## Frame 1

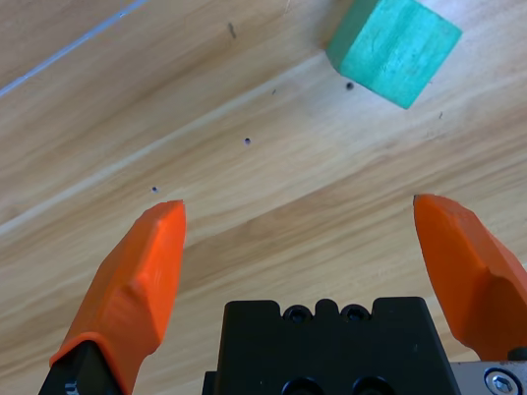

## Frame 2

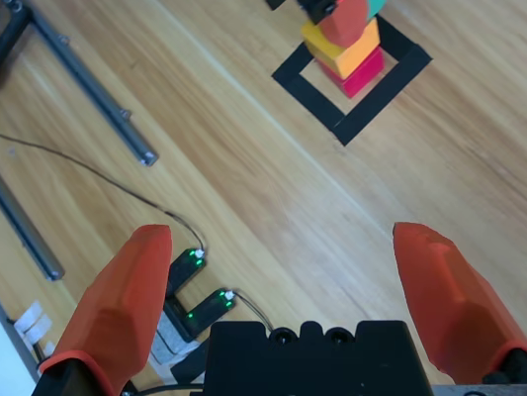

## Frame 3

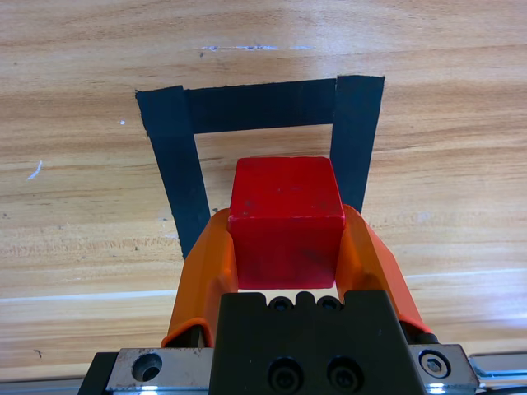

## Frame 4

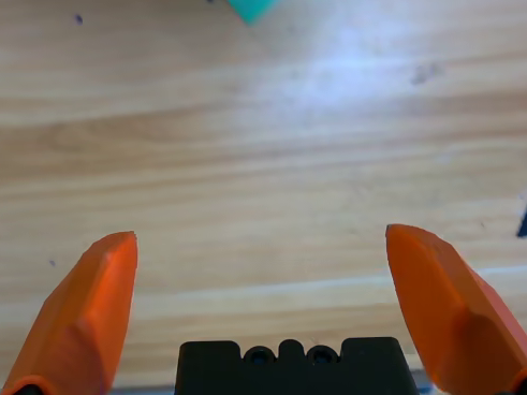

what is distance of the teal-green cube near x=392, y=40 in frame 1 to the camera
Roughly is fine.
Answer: I'd estimate 16 centimeters.
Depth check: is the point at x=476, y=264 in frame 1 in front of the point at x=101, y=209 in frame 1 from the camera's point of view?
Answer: Yes.
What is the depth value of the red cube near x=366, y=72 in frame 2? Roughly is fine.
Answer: Its depth is about 32 centimeters.
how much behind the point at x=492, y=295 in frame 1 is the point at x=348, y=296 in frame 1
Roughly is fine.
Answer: 22 centimeters farther.
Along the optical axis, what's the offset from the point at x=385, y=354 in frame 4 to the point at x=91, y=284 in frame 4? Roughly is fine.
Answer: 3 centimeters farther.
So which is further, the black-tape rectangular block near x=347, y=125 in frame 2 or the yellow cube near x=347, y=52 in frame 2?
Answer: Looks like the black-tape rectangular block.
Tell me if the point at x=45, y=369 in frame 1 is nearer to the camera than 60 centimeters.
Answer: Yes.
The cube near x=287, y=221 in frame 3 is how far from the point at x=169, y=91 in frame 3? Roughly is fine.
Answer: Somewhere around 7 centimeters.
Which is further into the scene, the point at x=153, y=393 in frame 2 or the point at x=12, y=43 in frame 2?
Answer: The point at x=12, y=43 in frame 2 is deeper.
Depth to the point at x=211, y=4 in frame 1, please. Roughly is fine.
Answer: Somewhere near 19 centimeters.
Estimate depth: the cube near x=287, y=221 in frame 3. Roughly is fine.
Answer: Depth: 11 centimeters.
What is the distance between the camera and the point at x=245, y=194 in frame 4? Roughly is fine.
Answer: Close to 27 centimeters.
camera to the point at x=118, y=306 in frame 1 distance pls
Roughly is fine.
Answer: Somewhere near 9 centimeters.
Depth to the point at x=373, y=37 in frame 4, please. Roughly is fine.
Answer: Close to 23 centimeters.
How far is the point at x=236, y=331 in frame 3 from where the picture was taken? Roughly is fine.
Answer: The camera is 7 centimeters from the point at x=236, y=331 in frame 3.
